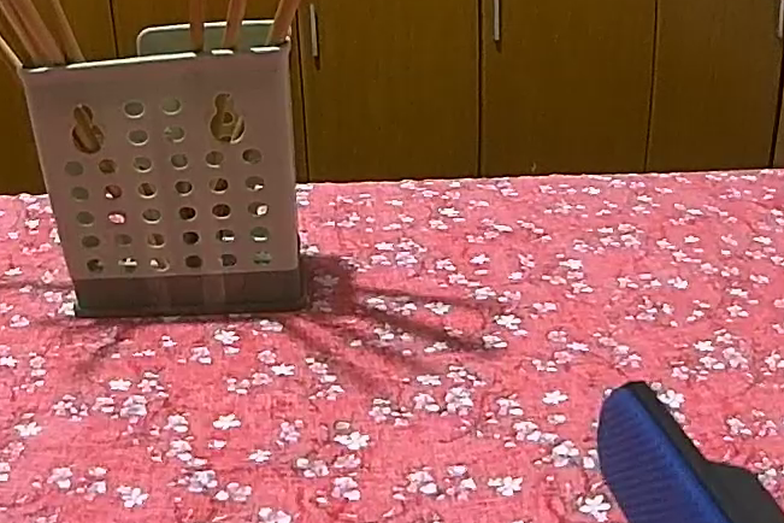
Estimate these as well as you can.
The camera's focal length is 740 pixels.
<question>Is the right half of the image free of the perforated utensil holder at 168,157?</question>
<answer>Yes.</answer>
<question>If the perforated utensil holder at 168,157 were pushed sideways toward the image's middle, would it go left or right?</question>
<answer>Right.</answer>
